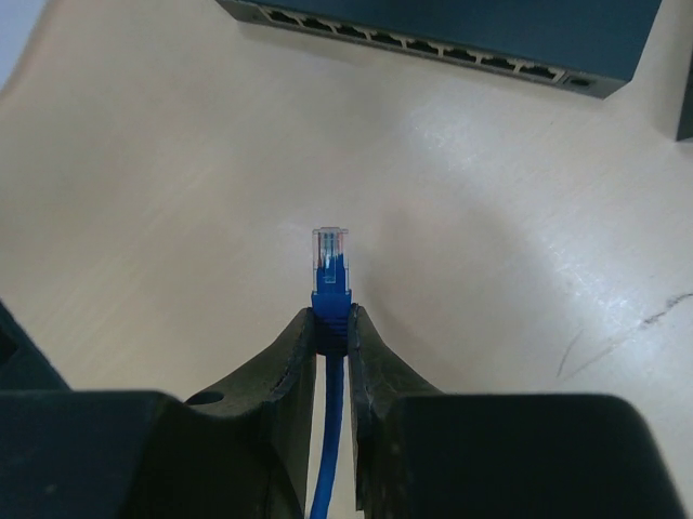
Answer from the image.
At what distance from the camera does the spot at [234, 101] appear in cm? Leave out the unit. Answer: 19
What distance is there between the spot at [129, 145] and the spot at [234, 101] in cm? Leave out the unit. Answer: 6
Tell me how far into the scene the spot at [169, 257] sits, measured from the camera. Use cm. Leave out the unit. Answer: 21
Estimate depth: the spot at [43, 132]. Use cm. Leave out the unit. Answer: 21
How far away does the spot at [129, 145] sit from the point where this was shot in cm? Leave out the unit. Answer: 20
